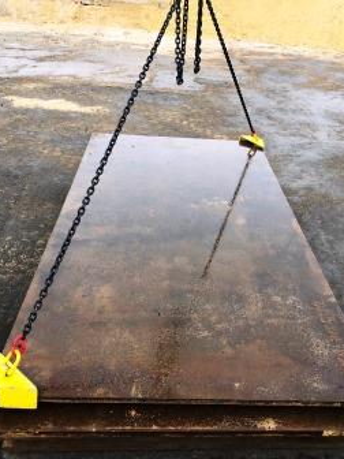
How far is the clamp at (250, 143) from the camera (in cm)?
439.8
